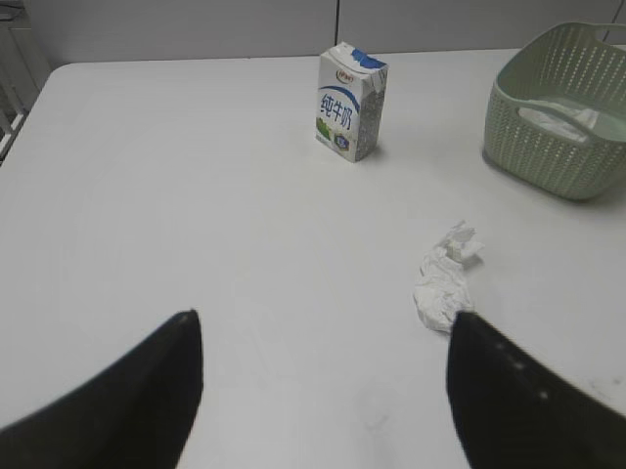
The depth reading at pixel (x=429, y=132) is 57 cm.
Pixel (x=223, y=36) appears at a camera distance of 64 cm.
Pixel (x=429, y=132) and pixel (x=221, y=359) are 35 cm apart.
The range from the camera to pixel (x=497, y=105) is 47 cm.
